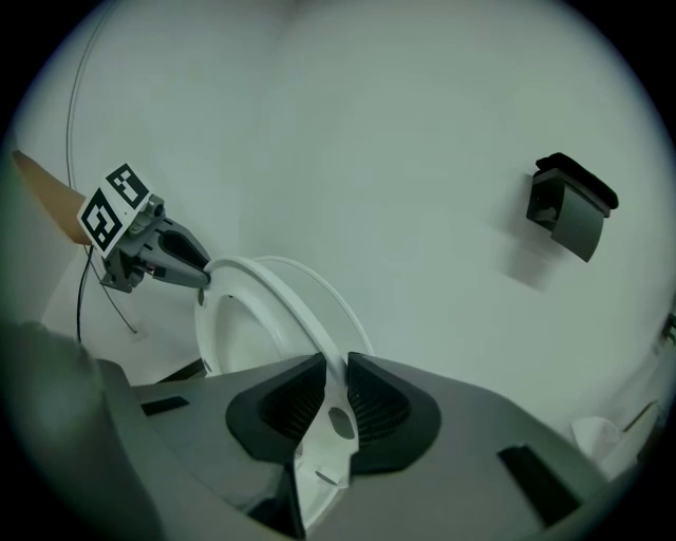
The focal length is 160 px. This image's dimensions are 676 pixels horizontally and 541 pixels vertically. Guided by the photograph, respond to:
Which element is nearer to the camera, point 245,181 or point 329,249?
point 329,249

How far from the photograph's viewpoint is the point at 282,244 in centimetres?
60.4

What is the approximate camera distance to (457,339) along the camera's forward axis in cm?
37.2

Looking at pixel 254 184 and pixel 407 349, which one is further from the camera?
pixel 254 184

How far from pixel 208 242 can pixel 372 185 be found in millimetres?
724

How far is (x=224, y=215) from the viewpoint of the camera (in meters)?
0.63

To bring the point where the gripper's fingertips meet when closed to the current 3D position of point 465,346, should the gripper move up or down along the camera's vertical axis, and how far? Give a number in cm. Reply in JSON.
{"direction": "down", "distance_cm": 15.6}

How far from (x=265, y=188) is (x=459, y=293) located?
2.515 ft

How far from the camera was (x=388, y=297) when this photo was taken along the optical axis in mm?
449

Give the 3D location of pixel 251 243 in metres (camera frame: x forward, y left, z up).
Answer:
(0.708, 0.414, 0.144)

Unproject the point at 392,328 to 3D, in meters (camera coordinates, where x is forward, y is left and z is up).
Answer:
(0.464, -0.168, -0.169)

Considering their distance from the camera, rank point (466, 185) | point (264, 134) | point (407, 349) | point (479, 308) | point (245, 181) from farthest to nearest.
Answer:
point (245, 181) > point (264, 134) > point (407, 349) > point (479, 308) > point (466, 185)

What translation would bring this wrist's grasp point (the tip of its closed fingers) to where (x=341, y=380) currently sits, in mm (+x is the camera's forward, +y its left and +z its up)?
(2, -10, -29)

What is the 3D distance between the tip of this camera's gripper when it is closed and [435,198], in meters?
0.40

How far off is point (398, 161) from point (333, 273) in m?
0.38

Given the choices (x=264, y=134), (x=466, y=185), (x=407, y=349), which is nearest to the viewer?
(x=466, y=185)

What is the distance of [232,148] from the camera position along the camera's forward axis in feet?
1.75

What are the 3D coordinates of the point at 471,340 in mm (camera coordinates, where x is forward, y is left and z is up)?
(352, -376, -190)

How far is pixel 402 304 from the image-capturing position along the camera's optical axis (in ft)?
1.42

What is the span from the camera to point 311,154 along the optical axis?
44.9 centimetres

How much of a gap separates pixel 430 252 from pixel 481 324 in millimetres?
248

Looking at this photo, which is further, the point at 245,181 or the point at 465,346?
the point at 245,181

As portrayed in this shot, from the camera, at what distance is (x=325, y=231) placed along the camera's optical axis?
0.50 meters

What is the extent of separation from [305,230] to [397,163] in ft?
1.15

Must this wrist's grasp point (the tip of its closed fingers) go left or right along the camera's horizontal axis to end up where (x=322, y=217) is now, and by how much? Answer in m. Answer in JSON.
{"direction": "left", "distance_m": 0.041}

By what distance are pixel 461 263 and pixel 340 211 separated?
1.165 feet

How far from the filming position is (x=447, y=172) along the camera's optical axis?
297 millimetres
